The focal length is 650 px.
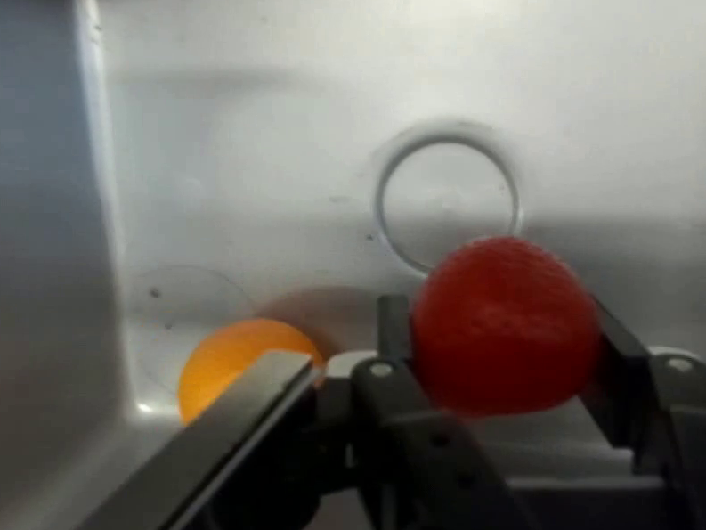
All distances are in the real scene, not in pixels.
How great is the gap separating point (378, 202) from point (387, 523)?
0.348 ft

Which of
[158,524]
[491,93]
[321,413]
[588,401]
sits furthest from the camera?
[491,93]

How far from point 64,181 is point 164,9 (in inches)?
2.38

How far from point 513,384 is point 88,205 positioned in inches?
5.80

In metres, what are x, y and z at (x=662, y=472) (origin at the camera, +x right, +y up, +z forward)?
(0.048, -0.032, 0.099)

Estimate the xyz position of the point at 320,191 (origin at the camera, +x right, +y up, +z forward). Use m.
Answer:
(-0.009, 0.022, 0.196)

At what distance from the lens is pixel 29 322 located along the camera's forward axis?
0.199m

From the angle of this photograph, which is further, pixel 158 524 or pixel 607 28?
pixel 607 28

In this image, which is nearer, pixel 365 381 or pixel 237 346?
pixel 365 381

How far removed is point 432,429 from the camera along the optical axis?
9.8 cm

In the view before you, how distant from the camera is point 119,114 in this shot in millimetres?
203

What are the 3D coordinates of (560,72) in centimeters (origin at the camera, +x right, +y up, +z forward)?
(5.6, 5.2, 17.2)

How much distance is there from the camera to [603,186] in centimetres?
17.8

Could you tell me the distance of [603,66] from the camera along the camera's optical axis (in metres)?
0.169

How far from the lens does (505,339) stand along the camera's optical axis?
0.134m

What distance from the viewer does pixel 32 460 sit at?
19.6cm

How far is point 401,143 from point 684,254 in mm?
85

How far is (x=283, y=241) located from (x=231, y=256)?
0.018 meters

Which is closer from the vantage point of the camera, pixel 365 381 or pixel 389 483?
pixel 389 483

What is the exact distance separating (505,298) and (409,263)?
0.200ft

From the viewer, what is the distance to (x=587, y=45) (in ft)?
0.554

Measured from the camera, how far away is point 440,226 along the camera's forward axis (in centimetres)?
19.1

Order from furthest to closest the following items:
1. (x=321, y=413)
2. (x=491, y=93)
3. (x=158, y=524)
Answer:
(x=491, y=93) → (x=321, y=413) → (x=158, y=524)
